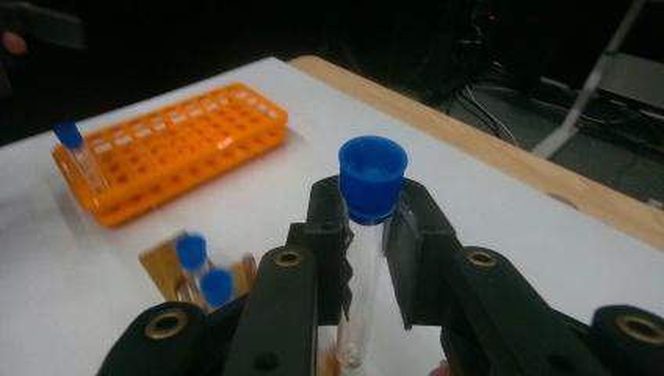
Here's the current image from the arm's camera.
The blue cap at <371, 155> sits 7.4 centimeters from the camera.
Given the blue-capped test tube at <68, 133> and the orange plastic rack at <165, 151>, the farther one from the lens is the orange plastic rack.
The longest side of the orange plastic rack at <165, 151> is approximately 23.7 centimeters.
